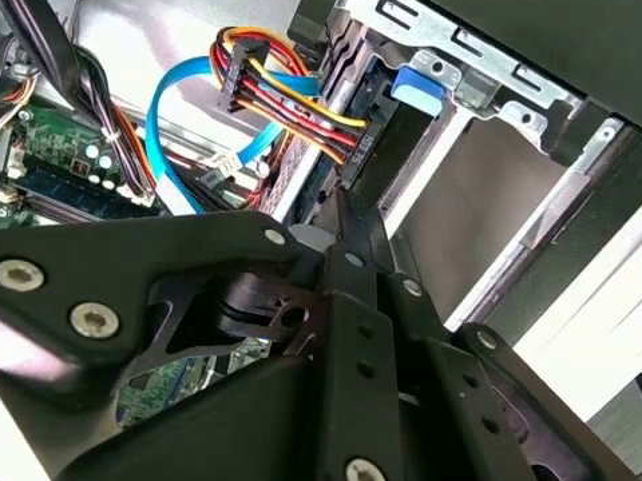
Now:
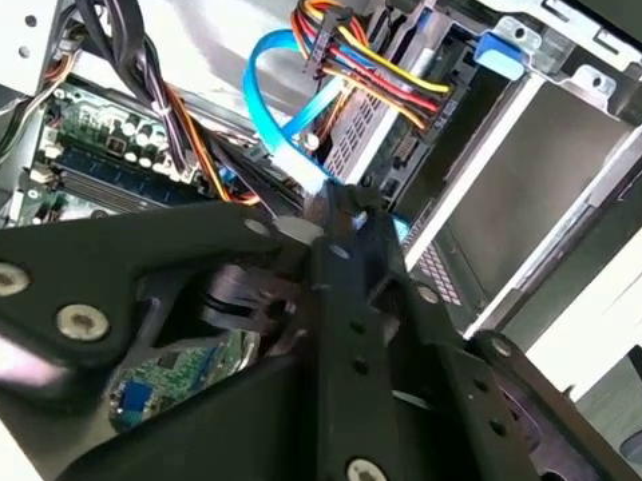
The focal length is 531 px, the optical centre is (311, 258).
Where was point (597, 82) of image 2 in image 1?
[526, 118]
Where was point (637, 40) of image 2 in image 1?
[558, 78]
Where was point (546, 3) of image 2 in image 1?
[456, 37]
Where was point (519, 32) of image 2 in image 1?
[437, 66]
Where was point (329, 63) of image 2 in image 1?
[243, 95]
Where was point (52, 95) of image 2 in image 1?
[17, 116]
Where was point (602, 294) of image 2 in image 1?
[590, 329]
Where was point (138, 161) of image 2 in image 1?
[101, 183]
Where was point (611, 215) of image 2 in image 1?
[548, 259]
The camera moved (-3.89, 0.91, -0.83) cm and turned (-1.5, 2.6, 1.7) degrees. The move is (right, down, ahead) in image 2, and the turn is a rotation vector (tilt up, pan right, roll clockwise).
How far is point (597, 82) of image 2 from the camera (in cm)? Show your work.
In image 1: (526, 118)
Lens distortion: small
With the camera's turn undone = (526, 118) rotated by (1.5, -2.6, -1.7) degrees = (496, 100)
Disparity in x = 496 - 597 = -101 px
Pixels from centre = 496 - 311 = 185 px
Depth = (focal length * move right - pixels from centre * move ahead) / disparity = (531 * (-3.89) - 185 * (-0.83)) / (-101) = (-2065.59 - (-153.55)) / (-101) = -1912.04 / (-101) = 18.9 cm
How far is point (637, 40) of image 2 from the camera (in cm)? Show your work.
In image 1: (558, 78)
Lens distortion: small
With the camera's turn undone = (558, 78) rotated by (1.5, -2.6, -1.7) degrees = (526, 59)
Disparity in x = 526 - 637 = -111 px
Pixels from centre = 526 - 311 = 215 px
Depth = (focal length * move right - pixels from centre * move ahead) / disparity = (531 * (-3.89) - 215 * (-0.83)) / (-111) = (-2065.59 - (-178.45)) / (-111) = -1887.14 / (-111) = 17.0 cm
